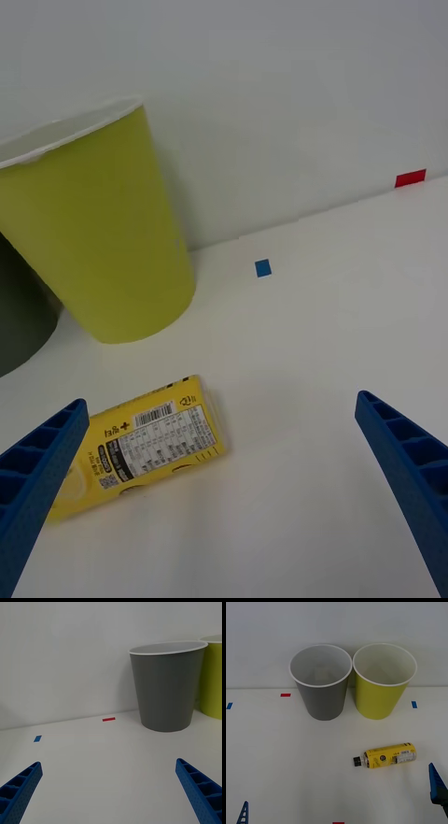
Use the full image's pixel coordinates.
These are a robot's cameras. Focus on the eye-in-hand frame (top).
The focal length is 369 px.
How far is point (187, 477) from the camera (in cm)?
28.6
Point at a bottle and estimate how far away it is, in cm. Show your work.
Position in the image: (140, 450)
Edges: (109, 409), (140, 486)
Apparent size = √((140 − 109)² + (486 − 409)²) = 83 px
Actual size ≈ 6.0 cm
Distance = focal length × actual size ÷ apparent size = 369 × 6.0 ÷ 83 = 26.7 cm
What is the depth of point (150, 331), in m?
0.433
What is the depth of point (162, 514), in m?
0.269
